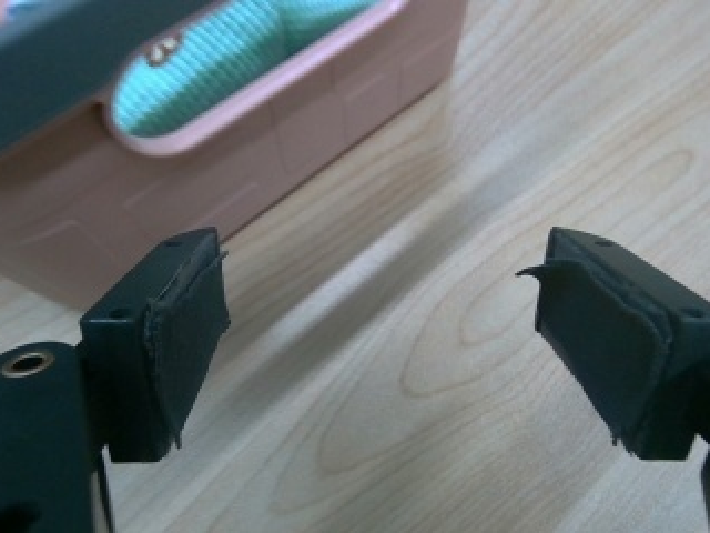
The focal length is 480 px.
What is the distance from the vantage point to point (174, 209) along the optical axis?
124 mm

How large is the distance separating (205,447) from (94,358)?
6.7 centimetres

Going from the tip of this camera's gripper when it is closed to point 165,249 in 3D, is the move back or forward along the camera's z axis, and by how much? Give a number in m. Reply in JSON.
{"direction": "back", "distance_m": 0.019}

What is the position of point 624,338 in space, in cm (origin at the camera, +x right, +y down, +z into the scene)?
(4.4, 1.2, 7.9)

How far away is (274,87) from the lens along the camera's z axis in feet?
0.377

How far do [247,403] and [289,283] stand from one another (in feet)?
0.122

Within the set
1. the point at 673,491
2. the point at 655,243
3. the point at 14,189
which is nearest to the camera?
the point at 14,189

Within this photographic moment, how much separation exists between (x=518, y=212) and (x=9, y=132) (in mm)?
133

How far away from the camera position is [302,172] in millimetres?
155

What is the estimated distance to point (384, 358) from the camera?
0.445ft

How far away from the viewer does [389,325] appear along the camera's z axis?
0.140 m

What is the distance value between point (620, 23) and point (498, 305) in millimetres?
134

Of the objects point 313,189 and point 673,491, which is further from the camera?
point 313,189

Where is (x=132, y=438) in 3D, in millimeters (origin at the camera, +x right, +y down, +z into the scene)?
(-35, 27, 75)

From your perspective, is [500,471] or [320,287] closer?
[500,471]

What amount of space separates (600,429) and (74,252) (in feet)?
0.451

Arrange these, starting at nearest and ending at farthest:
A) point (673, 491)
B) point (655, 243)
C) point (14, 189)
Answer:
point (14, 189)
point (673, 491)
point (655, 243)

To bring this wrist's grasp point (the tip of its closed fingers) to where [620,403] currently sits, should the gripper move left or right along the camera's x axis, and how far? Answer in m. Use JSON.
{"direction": "right", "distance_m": 0.036}

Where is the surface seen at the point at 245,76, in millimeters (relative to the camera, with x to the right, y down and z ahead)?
(-29, -50, 126)

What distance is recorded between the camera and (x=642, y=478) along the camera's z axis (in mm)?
119

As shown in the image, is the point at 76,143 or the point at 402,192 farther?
the point at 402,192

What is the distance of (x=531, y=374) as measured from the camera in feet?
0.432

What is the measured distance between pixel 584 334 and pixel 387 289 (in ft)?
0.211

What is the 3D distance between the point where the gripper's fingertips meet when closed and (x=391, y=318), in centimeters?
3.2

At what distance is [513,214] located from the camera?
0.154m

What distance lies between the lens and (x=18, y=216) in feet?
0.310

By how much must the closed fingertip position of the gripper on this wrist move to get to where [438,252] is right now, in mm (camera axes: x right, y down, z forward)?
(17, -6, 38)
